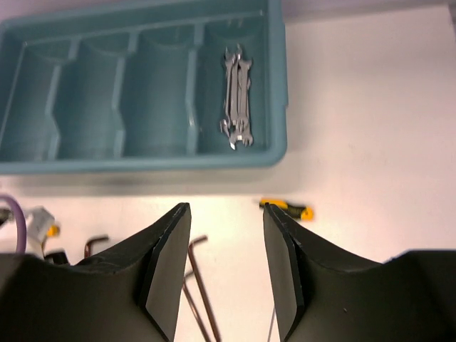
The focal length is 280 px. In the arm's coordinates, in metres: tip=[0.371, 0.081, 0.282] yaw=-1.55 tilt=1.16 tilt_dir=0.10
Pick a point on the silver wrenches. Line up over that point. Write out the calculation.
Silver wrenches: at (236, 100)
Spot straight below the gripper: (261, 238)
Error right in the picture ≈ -0.031 m
Error up in the picture ≈ 0.223 m
Picture right, in the arm's axes = (cos(yaw), sin(yaw)) = (cos(-1.55), sin(-1.55)) = (0.021, -1.000)
Picture up, in the arm's axes = (-sin(yaw), cos(yaw)) = (1.000, 0.021)
Move = error right × picture right + error up × picture up = -0.031 × (0.021, -1.000) + 0.223 × (1.000, 0.021) = (0.222, 0.036) m
Goal = tip + move = (0.371, 0.081) + (0.222, 0.036) = (0.593, 0.117) m
Distance to move = √(0.222² + 0.036²) = 0.225 m
Lined up to begin with (within 0.02 m)? 0.225 ≥ 0.02, so no
